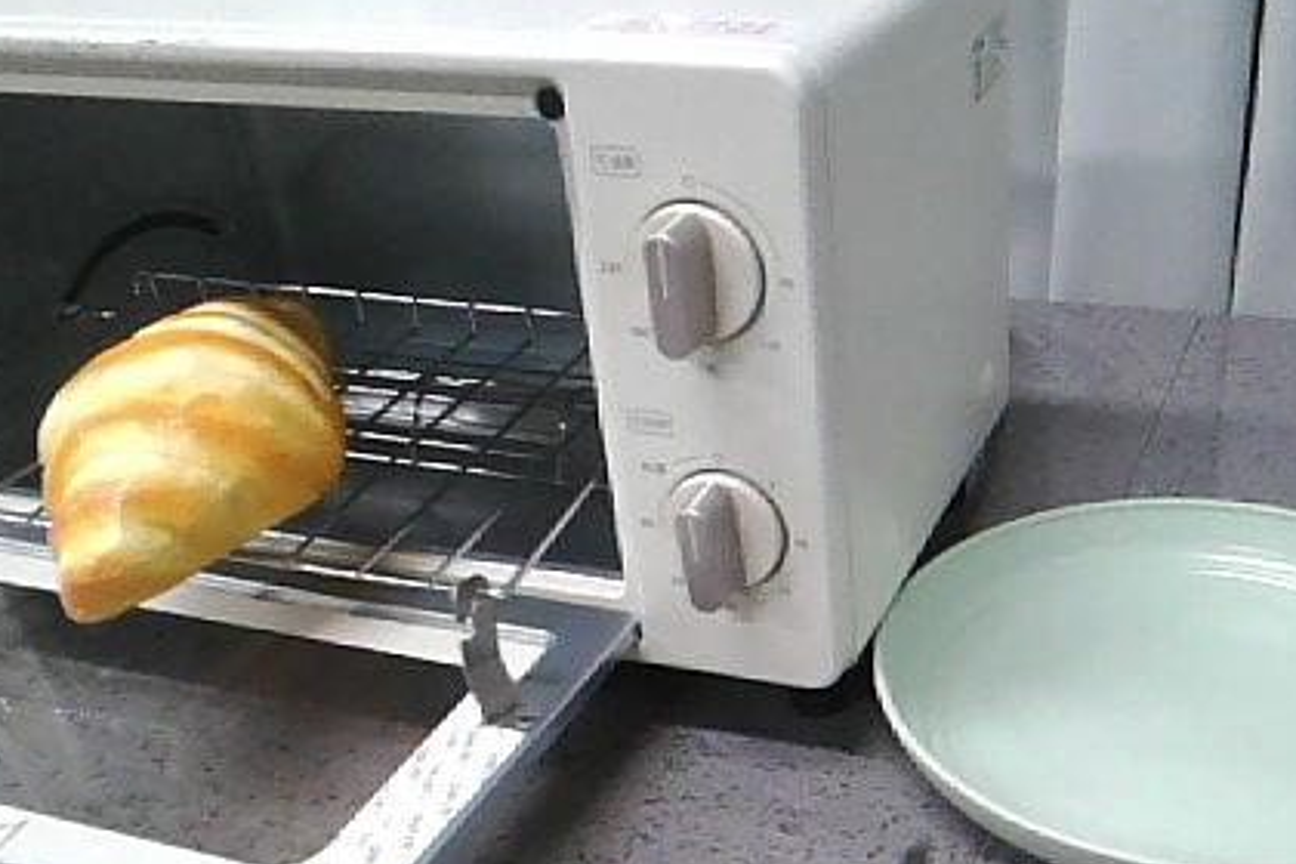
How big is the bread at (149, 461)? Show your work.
Actual size ≈ 9.3 cm
Edges: (52, 520), (328, 355)
Apparent size = √((328 − 52)² + (520 − 355)²) = 322 px
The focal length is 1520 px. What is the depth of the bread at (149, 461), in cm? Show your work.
Depth = focal length × actual size / apparent size = 1520 × 9.3 / 322 = 43.9 cm
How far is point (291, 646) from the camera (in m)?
0.522
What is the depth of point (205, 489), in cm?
41.1
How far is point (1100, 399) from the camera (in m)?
0.673
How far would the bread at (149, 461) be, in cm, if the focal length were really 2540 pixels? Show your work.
Depth = focal length × actual size / apparent size = 2540 × 9.3 / 322 = 73.4 cm
